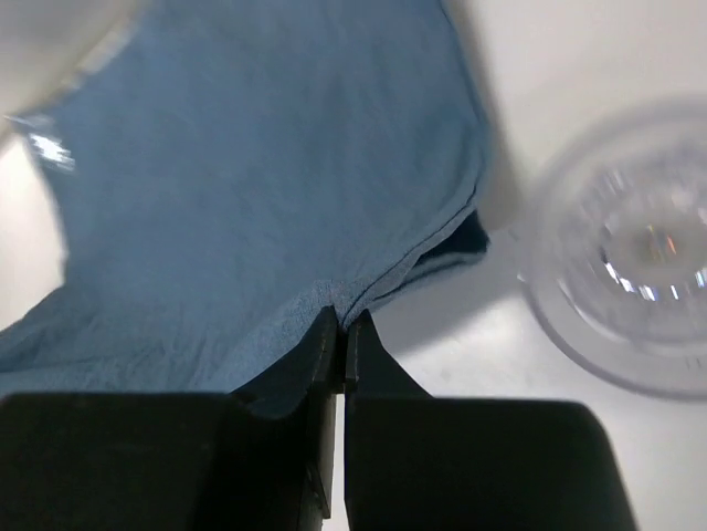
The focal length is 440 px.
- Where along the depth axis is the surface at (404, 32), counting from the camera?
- 25.0 centimeters.
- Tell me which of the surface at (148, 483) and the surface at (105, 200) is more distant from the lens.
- The surface at (105, 200).
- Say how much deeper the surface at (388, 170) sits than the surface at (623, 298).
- 5.3 centimeters.
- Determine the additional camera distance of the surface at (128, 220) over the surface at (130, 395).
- 37.0 centimeters.
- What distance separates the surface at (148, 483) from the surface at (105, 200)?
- 46.8 centimeters.
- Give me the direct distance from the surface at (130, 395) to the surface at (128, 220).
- 42.5 centimeters.
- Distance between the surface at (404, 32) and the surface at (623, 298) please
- 18.6 centimeters.
